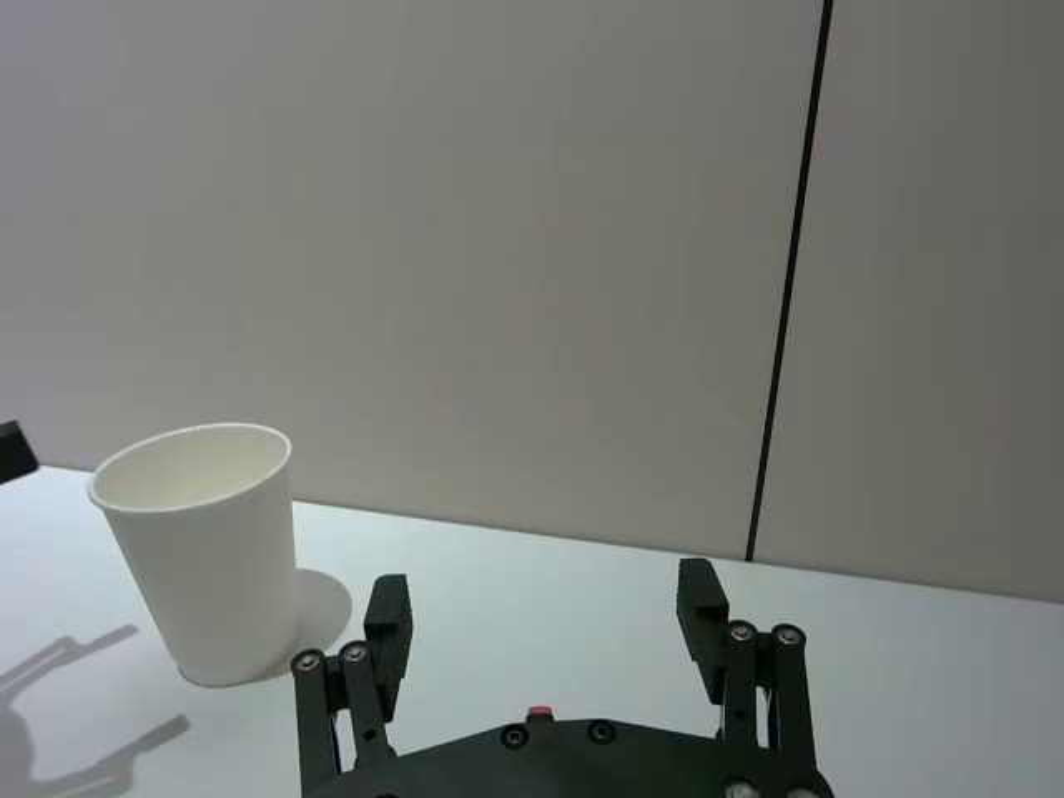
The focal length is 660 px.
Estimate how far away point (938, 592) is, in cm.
38.4
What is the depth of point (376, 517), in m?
0.472
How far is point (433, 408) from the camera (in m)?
0.431
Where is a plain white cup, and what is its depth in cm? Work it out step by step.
Location: (216, 477)
Endpoints: (171, 433), (284, 655)
Apparent size = √((284 - 171)² + (655 - 433)²) = 249 px
True size ≈ 13.0 cm
Depth = focal length × true size / apparent size = 660 × 13.0 / 249 = 34.5 cm
